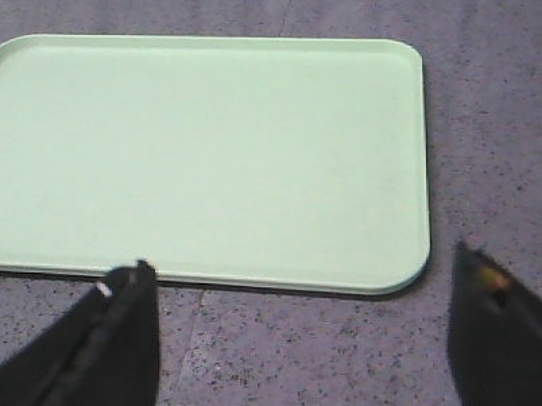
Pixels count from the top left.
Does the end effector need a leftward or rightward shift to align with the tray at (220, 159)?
Left.
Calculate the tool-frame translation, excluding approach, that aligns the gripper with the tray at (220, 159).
Left by 5.2 cm, down by 11.1 cm.
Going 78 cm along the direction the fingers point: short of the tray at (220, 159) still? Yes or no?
No.
